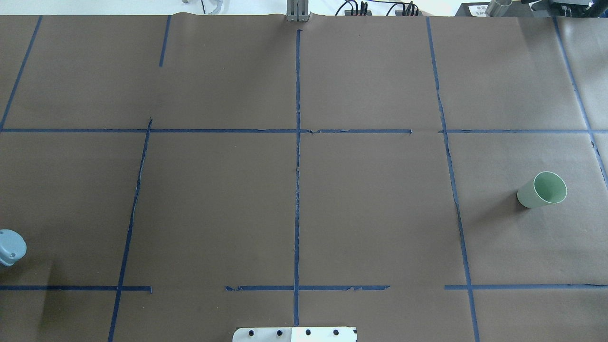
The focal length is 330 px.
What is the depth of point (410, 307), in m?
0.742
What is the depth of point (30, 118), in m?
0.898
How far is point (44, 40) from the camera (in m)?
0.993
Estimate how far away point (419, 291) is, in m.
0.758
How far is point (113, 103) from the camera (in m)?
0.926
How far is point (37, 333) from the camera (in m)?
0.712
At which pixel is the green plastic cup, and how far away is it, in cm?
(546, 188), 80.6 cm
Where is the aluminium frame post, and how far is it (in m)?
(297, 10), 0.992 m
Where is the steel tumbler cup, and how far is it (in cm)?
(494, 9), 107.7 cm
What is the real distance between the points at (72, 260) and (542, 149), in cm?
120.7
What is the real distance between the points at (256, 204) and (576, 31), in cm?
110.8
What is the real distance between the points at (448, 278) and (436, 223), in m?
0.127
